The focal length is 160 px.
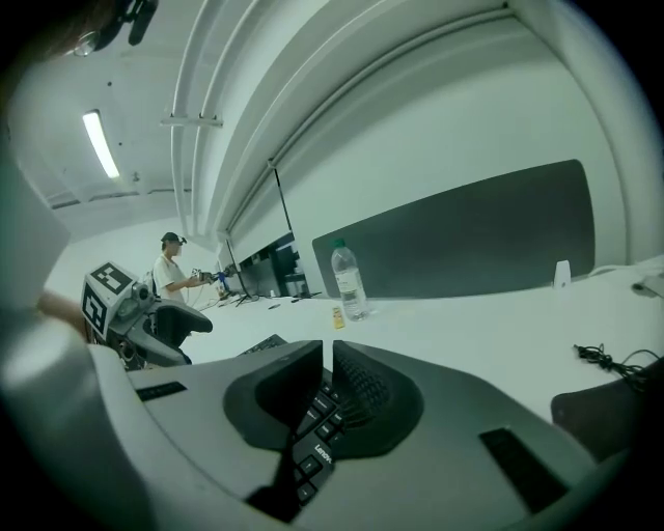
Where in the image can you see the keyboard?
(311, 441)

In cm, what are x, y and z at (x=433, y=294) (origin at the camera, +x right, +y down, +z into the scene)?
(26.2, 8.4, 36.1)

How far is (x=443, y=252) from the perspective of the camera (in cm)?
32.1

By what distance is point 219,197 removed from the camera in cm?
171.7

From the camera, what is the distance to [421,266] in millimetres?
363

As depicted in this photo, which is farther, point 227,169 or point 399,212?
point 227,169

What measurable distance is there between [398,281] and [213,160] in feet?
6.74

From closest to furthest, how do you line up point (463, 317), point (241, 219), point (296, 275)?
1. point (463, 317)
2. point (296, 275)
3. point (241, 219)

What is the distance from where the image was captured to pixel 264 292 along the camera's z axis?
1058mm

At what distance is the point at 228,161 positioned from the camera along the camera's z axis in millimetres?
1170

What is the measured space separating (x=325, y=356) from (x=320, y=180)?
0.89 meters

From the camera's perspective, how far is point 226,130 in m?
0.94

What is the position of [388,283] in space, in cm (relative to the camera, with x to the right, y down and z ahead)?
(16.5, 6.4, 43.7)

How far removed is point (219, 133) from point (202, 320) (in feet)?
5.57

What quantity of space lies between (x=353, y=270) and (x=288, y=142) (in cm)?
107.6

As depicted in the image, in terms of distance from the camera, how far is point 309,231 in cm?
103.9

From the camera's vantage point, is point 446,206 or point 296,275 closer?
point 446,206

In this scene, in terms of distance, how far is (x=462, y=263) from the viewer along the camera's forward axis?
0.977 feet
